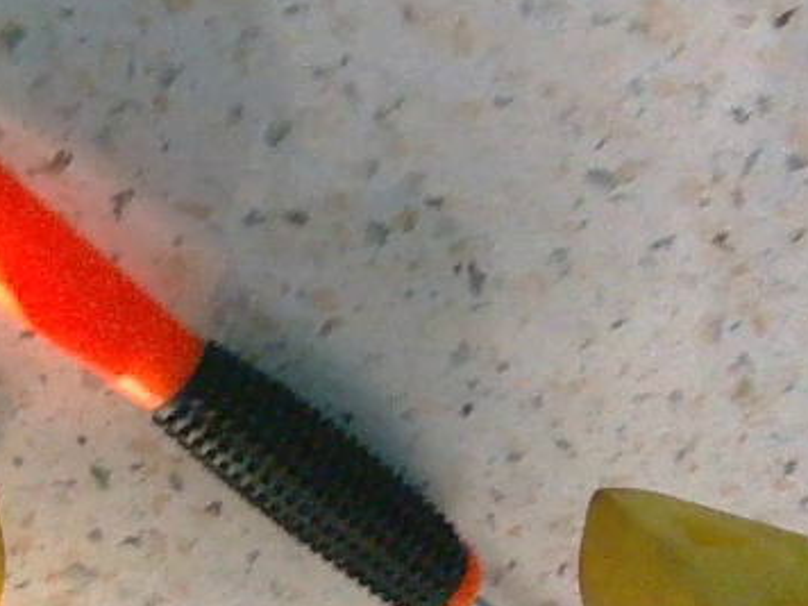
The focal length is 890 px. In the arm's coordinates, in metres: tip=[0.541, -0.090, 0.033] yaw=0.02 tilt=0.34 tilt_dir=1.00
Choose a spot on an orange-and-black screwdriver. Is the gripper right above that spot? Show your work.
Orange-and-black screwdriver: at (119, 348)
Where the gripper would land: (275, 494)
Gap right in the image ~ -0.018 m
Gap up in the image ~ 0.018 m
Image right, in the arm's axes = (cos(yaw), sin(yaw)) = (cos(0.02), sin(0.02)) = (1.000, 0.020)
Image up, in the arm's axes = (-sin(yaw), cos(yaw)) = (-0.020, 1.000)
Move = gap right * image right + gap up * image up = -0.018 * (1.000, 0.020) + 0.018 * (-0.020, 1.000) = (-0.018, 0.018) m
New position = tip + move = (0.541, -0.090) + (-0.018, 0.018) = (0.523, -0.072) m
Length of the move = sqrt((-0.018)**2 + 0.018**2) = 0.025 m
Lined up (within 0.02 m)? 0.025 >= 0.02, so no
